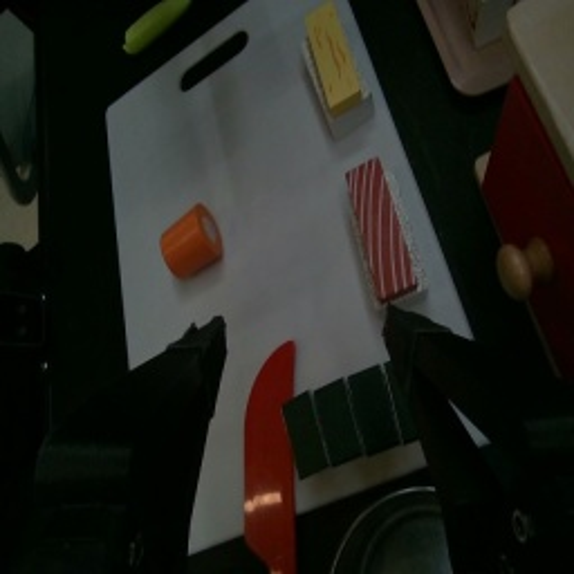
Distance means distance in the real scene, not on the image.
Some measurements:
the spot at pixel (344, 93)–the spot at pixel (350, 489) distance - 210 mm.
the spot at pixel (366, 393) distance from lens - 205 mm.
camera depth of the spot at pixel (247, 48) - 345 mm.
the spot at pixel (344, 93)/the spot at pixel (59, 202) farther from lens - The spot at pixel (59, 202).
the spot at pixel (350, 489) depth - 224 mm.
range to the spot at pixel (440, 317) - 232 mm.
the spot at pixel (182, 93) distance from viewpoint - 359 mm.
